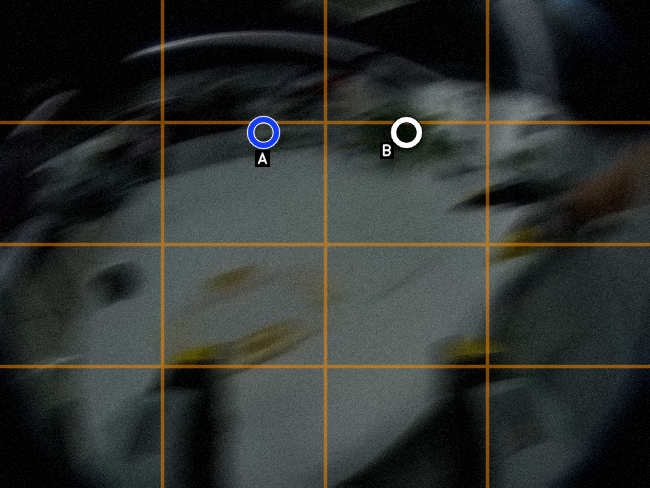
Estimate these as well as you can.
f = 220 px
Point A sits 100 in from the camera.
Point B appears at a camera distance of 28 in.
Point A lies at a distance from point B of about 96 in.
